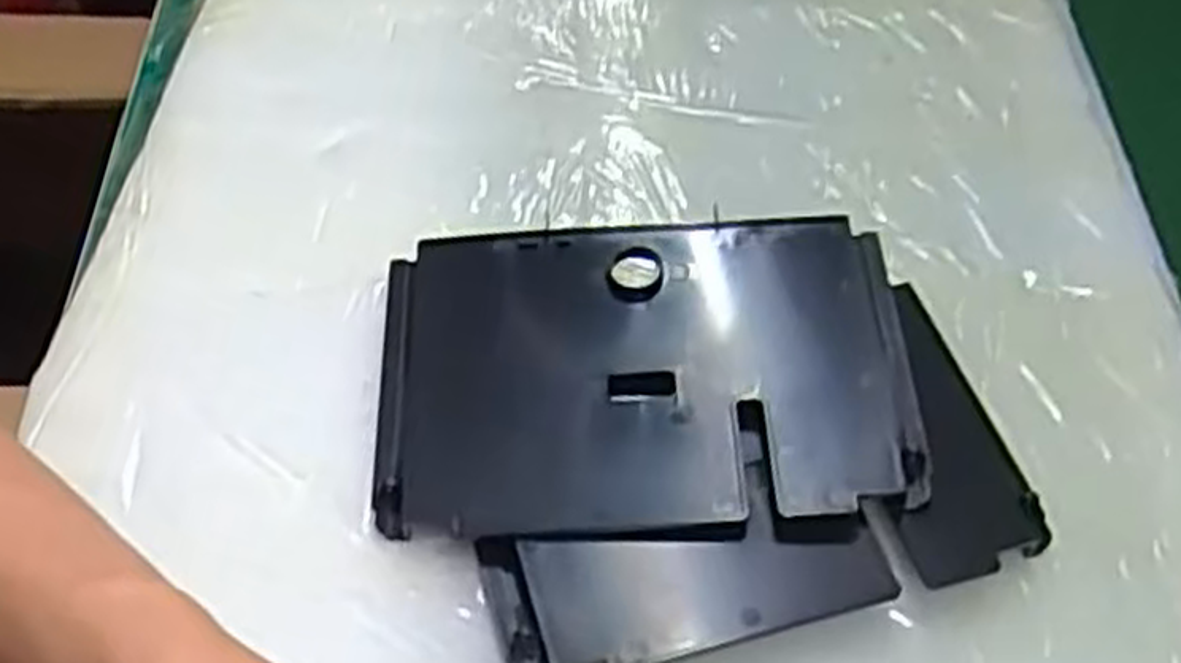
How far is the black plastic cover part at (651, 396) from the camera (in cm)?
43.7
